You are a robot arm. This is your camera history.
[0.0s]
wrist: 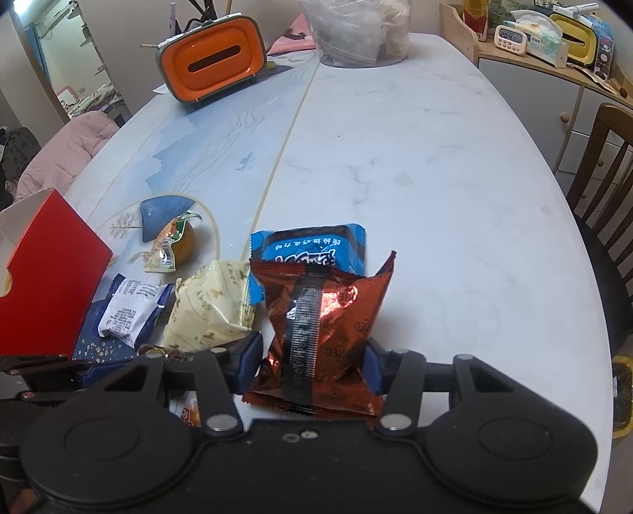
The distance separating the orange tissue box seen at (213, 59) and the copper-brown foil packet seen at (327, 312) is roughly 506 mm.
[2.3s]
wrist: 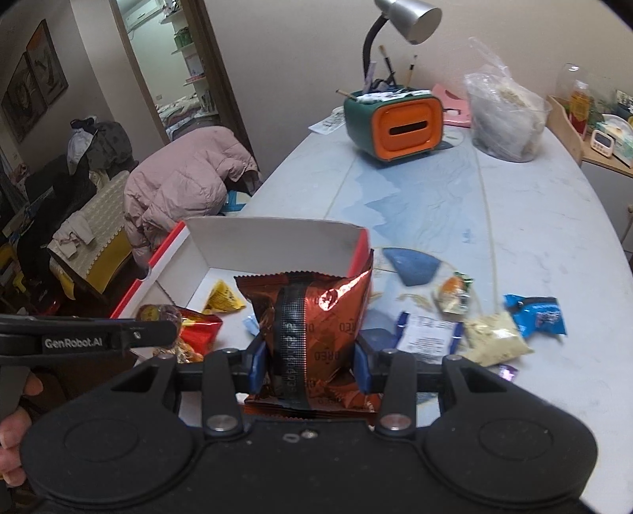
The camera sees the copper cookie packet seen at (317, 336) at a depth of 121 mm.
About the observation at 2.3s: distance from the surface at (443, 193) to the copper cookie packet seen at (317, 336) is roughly 484 mm
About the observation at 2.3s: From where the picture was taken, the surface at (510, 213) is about 433 mm away.
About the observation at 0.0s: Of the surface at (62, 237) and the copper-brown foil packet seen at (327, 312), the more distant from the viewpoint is the surface at (62, 237).
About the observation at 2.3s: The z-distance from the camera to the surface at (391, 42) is 749 mm.
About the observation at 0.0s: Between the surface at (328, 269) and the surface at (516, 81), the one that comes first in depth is the surface at (328, 269).
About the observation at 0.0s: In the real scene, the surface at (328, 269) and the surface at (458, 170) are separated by 204 mm, point to point.
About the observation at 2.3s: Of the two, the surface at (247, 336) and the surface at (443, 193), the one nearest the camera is the surface at (247, 336).
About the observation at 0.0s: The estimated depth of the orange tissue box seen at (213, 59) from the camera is 400 mm.
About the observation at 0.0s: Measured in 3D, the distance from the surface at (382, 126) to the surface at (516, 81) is 436 mm.
